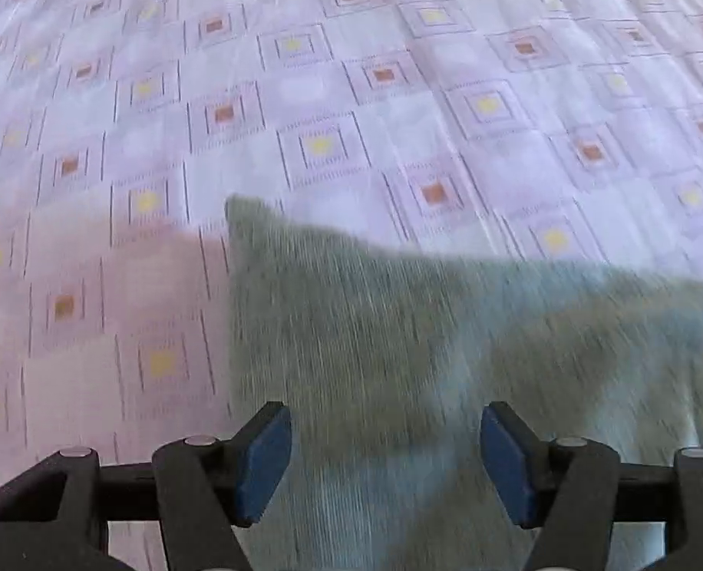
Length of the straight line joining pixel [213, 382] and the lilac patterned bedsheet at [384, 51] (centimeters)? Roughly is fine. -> They're about 19 cm apart.
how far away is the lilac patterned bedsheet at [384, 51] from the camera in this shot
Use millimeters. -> It's roughly 291 mm from the lens.
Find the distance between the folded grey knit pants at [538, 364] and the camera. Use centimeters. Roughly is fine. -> Looks like 19 cm.
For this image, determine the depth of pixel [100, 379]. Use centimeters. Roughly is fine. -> About 21 cm from the camera.
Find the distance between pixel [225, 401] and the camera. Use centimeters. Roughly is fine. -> Around 20 cm.
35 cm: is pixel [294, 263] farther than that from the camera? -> No.
